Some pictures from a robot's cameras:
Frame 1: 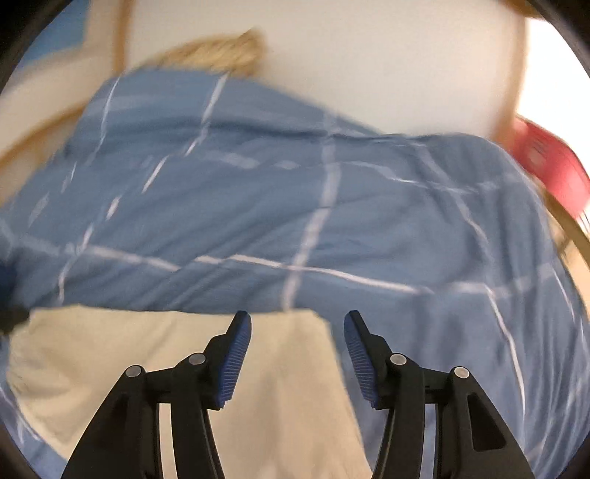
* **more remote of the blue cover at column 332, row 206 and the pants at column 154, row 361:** The blue cover.
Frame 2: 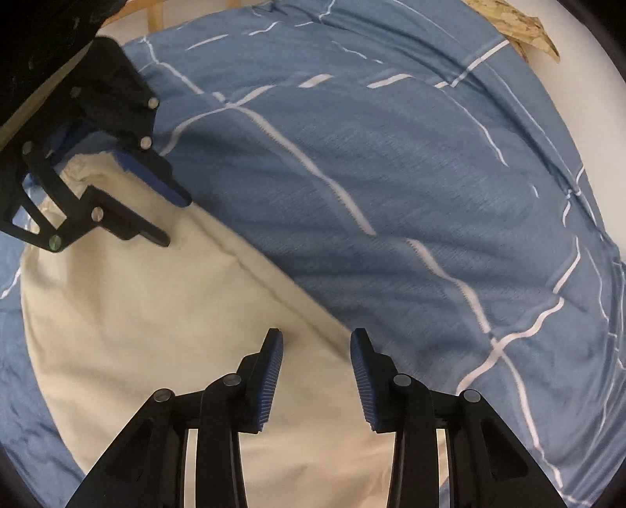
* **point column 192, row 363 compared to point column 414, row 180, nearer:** Point column 192, row 363.
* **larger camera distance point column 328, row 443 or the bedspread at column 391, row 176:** The bedspread at column 391, row 176.
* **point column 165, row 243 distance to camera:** 0.122 m.
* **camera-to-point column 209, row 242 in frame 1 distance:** 0.249 m.
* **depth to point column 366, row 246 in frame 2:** 0.147 m.
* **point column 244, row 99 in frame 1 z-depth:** 0.479 m.
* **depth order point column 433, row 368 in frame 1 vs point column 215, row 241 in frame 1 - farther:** Point column 215, row 241 in frame 1.
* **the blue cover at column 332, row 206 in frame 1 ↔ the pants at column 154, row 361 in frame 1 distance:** 0.280 m.
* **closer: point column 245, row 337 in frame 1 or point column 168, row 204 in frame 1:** Point column 245, row 337 in frame 1.
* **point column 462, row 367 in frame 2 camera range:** 0.133 m.
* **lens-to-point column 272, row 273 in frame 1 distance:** 0.246 m.
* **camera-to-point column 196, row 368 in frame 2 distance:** 0.112 m.
